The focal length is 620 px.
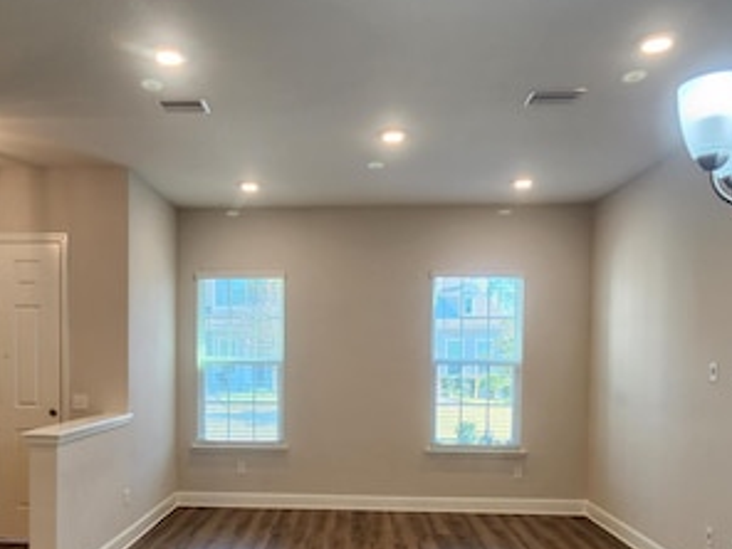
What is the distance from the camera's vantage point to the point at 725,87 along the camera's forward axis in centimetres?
185

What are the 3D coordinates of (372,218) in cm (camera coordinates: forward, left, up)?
(600, -2, 46)

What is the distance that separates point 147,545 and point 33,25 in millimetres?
3508

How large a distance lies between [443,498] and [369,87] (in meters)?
3.84

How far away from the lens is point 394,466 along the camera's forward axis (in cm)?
567

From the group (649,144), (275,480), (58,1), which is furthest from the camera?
(275,480)

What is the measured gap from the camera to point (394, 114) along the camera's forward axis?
12.3 feet

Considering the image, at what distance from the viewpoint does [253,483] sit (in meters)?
5.61

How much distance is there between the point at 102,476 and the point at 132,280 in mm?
1474

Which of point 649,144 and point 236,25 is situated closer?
point 236,25

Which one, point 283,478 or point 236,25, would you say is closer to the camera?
point 236,25

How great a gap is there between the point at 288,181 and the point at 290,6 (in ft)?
8.23

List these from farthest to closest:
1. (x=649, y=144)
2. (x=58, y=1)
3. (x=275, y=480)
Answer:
(x=275, y=480), (x=649, y=144), (x=58, y=1)

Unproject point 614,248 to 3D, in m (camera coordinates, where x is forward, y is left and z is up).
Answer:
(5.50, -2.02, 0.15)

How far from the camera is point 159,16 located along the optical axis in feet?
8.65

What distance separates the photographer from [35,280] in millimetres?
4542

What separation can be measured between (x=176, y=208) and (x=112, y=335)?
5.76 ft

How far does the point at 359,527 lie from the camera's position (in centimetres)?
500

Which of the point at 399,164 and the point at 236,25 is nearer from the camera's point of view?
the point at 236,25

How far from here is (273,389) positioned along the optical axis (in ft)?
18.8

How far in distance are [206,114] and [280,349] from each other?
2.67 m

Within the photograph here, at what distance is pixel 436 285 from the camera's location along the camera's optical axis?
5.93 meters

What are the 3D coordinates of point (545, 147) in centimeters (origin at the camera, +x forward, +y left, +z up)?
(439, -113, 77)
